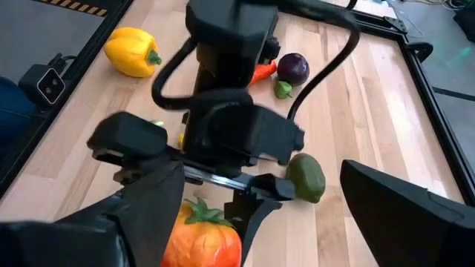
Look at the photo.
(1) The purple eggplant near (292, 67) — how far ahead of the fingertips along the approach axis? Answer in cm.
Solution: 39.9 cm
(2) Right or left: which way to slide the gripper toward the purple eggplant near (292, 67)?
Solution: Right
